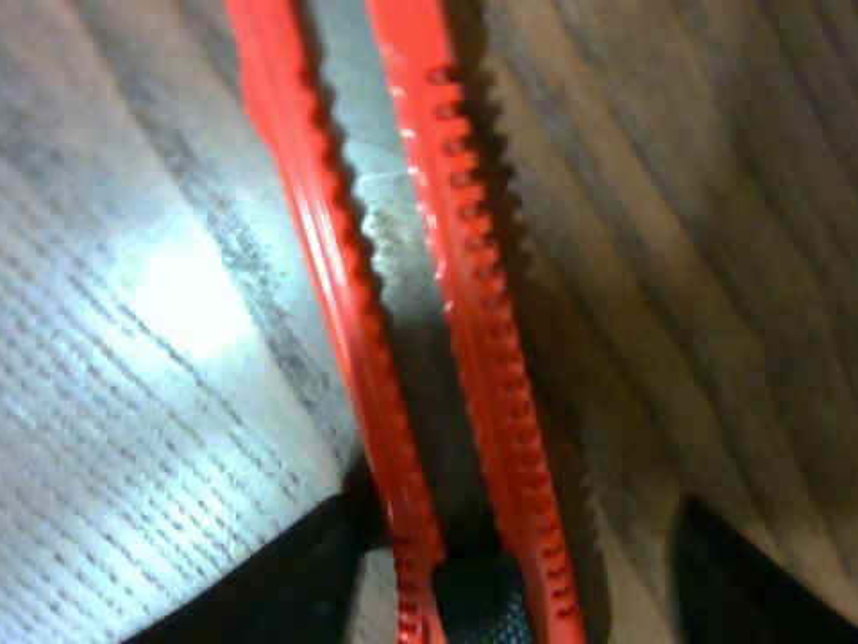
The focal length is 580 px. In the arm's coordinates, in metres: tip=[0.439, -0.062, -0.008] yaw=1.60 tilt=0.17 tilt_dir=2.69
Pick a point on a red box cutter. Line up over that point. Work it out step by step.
Red box cutter: at (279, 88)
Where the gripper would land: (507, 529)
Error right in the picture ≈ -0.028 m
Error up in the picture ≈ 0.067 m
Picture right, in the arm's axes = (cos(yaw), sin(yaw)) = (cos(1.60), sin(1.60)) = (-0.029, 1.000)
Picture up, in the arm's axes = (-sin(yaw), cos(yaw)) = (-1.000, -0.029)
Move = error right × picture right + error up × picture up = -0.028 × (-0.029, 1.000) + 0.067 × (-1.000, -0.029) = (-0.066, -0.030) m
Target = tip + move = (0.439, -0.062) + (-0.066, -0.030) = (0.373, -0.092) m
Distance to move = √((-0.066)² + (-0.030)²) = 0.072 m
Already lined up (within 0.02 m)? 0.072 ≥ 0.02, so no
